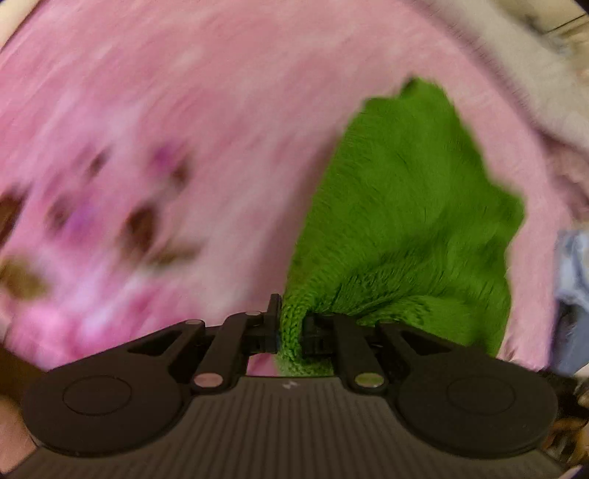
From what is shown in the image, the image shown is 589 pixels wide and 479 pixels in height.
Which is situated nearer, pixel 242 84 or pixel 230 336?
pixel 230 336

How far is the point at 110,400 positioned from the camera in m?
0.05

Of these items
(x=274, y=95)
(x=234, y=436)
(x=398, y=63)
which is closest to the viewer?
(x=234, y=436)

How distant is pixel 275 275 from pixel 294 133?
0.451 feet

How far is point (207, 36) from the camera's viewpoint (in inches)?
9.52

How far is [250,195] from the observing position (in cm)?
23.4

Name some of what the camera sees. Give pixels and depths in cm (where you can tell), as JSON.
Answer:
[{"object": "light blue cloth", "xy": [574, 273]}, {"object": "pale grey ribbed cover", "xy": [545, 85]}, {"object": "green knitted garment", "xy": [412, 221]}, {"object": "pink rose-patterned blanket", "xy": [166, 122], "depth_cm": 21.5}]

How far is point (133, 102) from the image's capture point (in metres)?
0.20

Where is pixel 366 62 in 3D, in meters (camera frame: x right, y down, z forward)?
(0.108, -0.242, 0.318)

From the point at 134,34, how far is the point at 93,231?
224 millimetres

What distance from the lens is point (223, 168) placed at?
22.9 centimetres

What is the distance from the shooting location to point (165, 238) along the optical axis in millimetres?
203

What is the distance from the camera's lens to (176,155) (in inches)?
8.47

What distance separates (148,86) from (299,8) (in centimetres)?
25.0

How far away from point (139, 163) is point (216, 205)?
0.253 ft

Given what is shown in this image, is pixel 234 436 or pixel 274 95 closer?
pixel 234 436

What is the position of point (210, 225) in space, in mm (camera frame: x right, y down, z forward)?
(-64, -10, 218)

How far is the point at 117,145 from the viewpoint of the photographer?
0.20 metres
